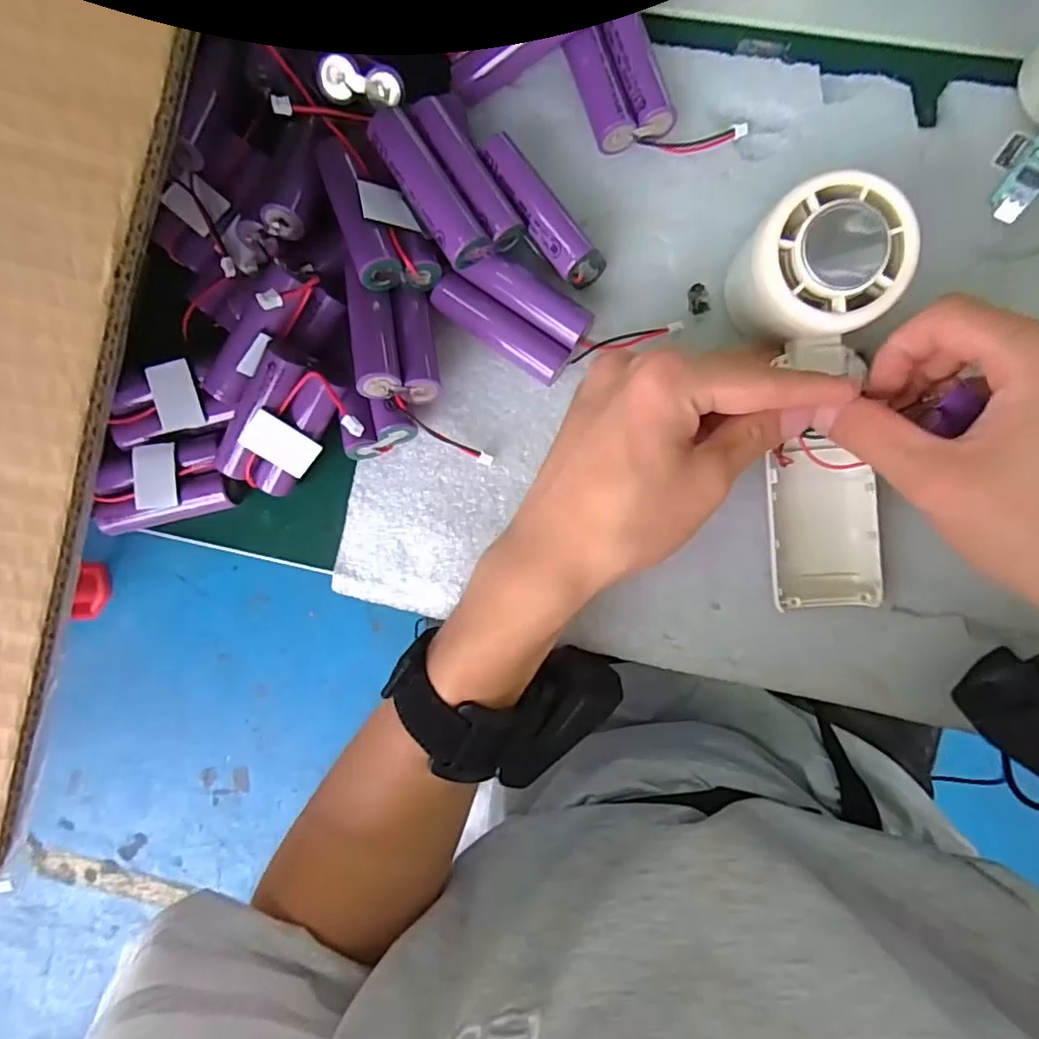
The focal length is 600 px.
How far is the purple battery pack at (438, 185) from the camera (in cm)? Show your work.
Endpoints: (383, 109), (476, 261)
Physical size ~ 7.4 cm
Size in pixels = sqrt((476 - 383)**2 + (261 - 109)**2) = 178 px
Depth = focal length * physical size / size in pixels = 600 * 7.4 / 178 = 24.9 cm
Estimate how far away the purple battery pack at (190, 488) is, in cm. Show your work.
Endpoints: (94, 522), (242, 487)
Physical size ~ 7.3 cm
Size in pixels = sqrt((242 - 94)**2 + (522 - 487)**2) = 152 px
Depth = focal length * physical size / size in pixels = 600 * 7.3 / 152 = 28.8 cm
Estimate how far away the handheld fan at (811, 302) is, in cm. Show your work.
Endpoints: (833, 171), (784, 610)
Physical size ~ 18.0 cm
Size in pixels = sqrt((833 - 784)**2 + (610 - 171)**2) = 442 px
Depth = focal length * physical size / size in pixels = 600 * 18.0 / 442 = 24.4 cm
